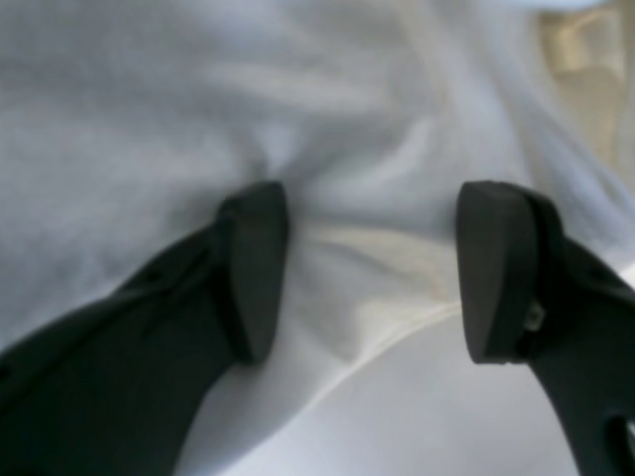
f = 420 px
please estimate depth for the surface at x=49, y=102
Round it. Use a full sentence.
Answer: The surface at x=49, y=102 has a depth from the camera of 10 centimetres.
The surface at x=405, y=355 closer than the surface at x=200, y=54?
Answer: No.
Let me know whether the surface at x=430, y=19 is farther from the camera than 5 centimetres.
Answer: Yes.
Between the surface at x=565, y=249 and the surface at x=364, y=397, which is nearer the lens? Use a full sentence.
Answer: Checking the surface at x=364, y=397 against the surface at x=565, y=249, the one with less depth is the surface at x=565, y=249.
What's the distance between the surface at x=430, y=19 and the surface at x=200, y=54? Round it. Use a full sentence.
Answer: The real-world distance between the surface at x=430, y=19 and the surface at x=200, y=54 is approximately 6 centimetres.
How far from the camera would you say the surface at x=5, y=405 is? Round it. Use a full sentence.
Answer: The surface at x=5, y=405 appears at a camera distance of 6 centimetres.
